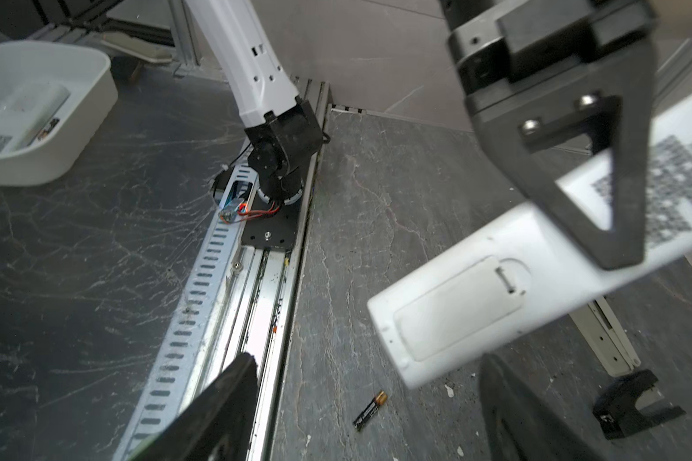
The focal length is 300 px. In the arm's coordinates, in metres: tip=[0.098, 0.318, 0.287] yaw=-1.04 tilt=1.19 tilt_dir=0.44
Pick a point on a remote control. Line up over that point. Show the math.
Remote control: at (493, 297)
Spot straight below the gripper: (307, 438)
Gap right in the image: about 0.065 m
Gap up in the image: about 0.033 m
Image right, in the arm's axes = (cos(yaw), sin(yaw)) = (cos(-1.04), sin(-1.04)) = (0.506, -0.862)
Image up, in the arm's axes = (-sin(yaw), cos(yaw)) = (0.862, 0.506)
Move = gap right * image right + gap up * image up = 0.065 * (0.506, -0.862) + 0.033 * (0.862, 0.506) = (0.061, -0.039) m
New position = tip + move = (0.098, 0.318) + (0.061, -0.039) = (0.159, 0.279) m
Distance to move = sqrt(0.061^2 + (-0.039)^2) = 0.072 m
Lined up to begin with (within 0.02 m)? 0.072 >= 0.02, so no
